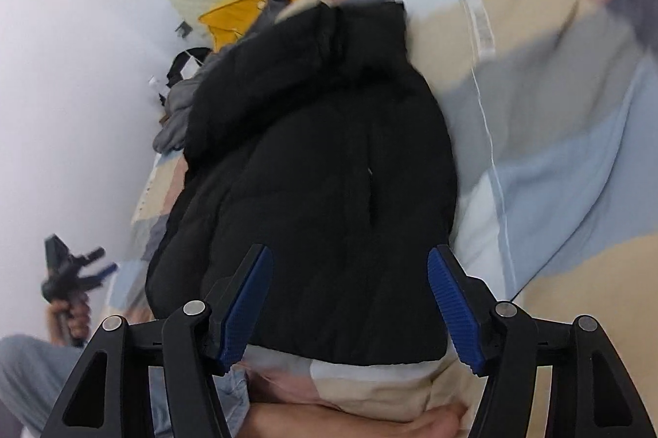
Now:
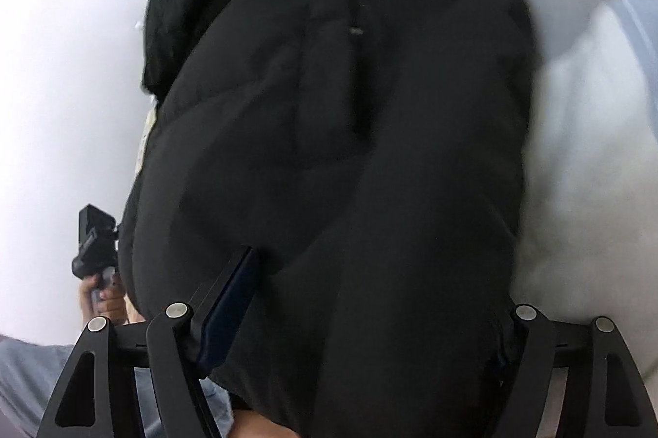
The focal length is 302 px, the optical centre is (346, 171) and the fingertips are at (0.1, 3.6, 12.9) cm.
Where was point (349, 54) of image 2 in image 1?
[368, 184]
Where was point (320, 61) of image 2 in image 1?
[354, 185]
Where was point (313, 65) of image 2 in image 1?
[350, 186]
